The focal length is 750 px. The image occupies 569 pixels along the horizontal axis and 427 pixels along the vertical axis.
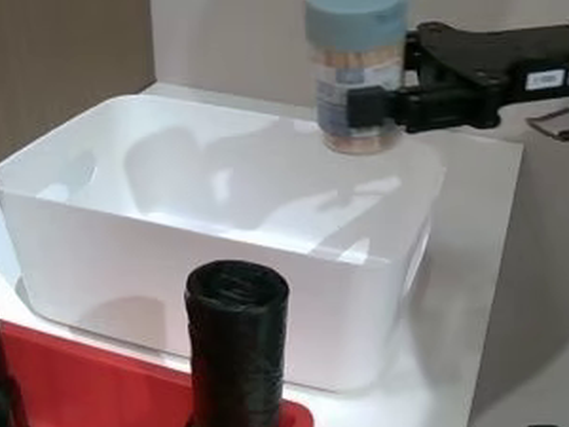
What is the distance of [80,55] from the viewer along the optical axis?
2.820 feet

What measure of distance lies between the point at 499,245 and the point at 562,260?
31.1 centimetres

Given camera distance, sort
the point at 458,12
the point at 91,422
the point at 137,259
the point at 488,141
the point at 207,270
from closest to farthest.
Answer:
1. the point at 207,270
2. the point at 91,422
3. the point at 137,259
4. the point at 458,12
5. the point at 488,141

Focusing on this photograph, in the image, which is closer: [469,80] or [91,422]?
[469,80]

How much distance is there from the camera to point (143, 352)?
0.54 meters

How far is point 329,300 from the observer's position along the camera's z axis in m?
0.47

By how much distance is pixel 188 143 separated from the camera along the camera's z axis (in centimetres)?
67.5

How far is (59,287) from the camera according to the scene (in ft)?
1.78

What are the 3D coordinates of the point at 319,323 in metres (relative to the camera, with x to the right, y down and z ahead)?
(0.023, 0.071, 0.483)

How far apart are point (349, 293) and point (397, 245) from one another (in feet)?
0.69

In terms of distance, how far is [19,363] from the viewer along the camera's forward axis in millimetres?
458

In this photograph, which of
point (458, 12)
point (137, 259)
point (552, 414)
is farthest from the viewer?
point (552, 414)

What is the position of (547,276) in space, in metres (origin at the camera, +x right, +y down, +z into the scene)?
(0.358, 0.085, 0.993)

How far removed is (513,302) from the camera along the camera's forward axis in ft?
3.37

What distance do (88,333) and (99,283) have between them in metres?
0.06

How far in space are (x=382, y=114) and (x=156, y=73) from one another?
69.8 centimetres

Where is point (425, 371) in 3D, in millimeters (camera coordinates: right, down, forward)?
(106, 117, 550)

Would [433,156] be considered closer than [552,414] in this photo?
Yes

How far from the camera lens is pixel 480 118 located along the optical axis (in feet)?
1.23

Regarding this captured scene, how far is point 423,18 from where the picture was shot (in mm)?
875

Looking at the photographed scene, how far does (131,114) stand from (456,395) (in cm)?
36.6

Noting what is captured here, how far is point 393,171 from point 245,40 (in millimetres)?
392

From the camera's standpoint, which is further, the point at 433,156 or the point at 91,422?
the point at 433,156
